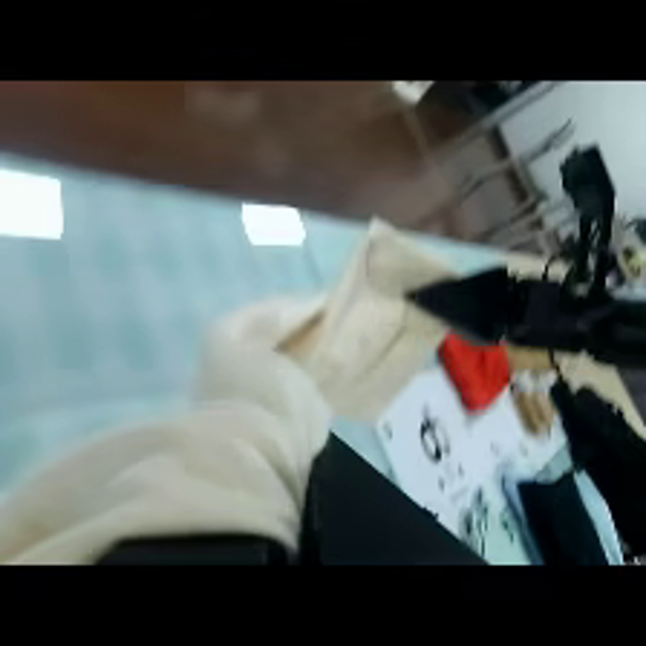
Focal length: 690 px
Out of pixel (589,448) and pixel (197,235), the one further from the camera is pixel (589,448).
The vector from pixel (197,235) to pixel (30,376) has a length of 31.2 cm.
The photo places pixel (76,237) at a depth of 64.5 cm.
In camera coordinates, pixel (353,442) has a depth of 91.3 cm.
The distance between the lens and pixel (157,289) is 70.4 cm.
Judging by eye, pixel (30,376) is 54.5 cm from the camera.
The estimated depth of pixel (111,203) from the camera is 70.8 cm.
